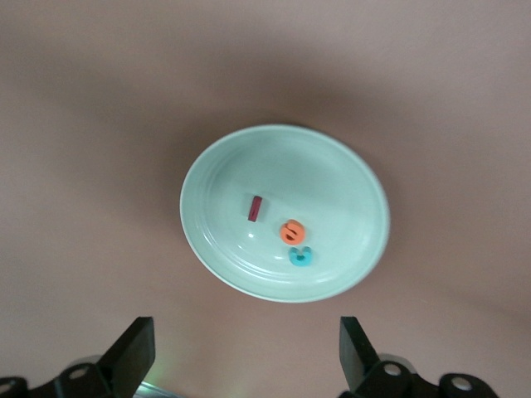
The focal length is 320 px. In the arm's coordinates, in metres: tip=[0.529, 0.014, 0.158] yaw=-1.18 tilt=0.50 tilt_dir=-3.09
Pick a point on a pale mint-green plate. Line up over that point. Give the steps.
Pale mint-green plate: at (310, 180)
Where the gripper would land: (287, 176)
Gap right in the image ~ 0.022 m
Gap up in the image ~ -0.002 m
Image right, in the arm's axes = (cos(yaw), sin(yaw)) = (cos(-1.18), sin(-1.18)) = (0.381, -0.925)
Image up, in the arm's axes = (-sin(yaw), cos(yaw)) = (0.925, 0.381)
Move = gap right * image right + gap up * image up = 0.022 * (0.381, -0.925) + (-0.002) * (0.925, 0.381) = (0.007, -0.021) m
Target = tip + move = (0.529, 0.014) + (0.007, -0.021) = (0.536, -0.007) m
Distance to move = sqrt(0.007**2 + (-0.021)**2) = 0.022 m
Lined up to begin with (within 0.02 m)? 0.022 >= 0.02, so no
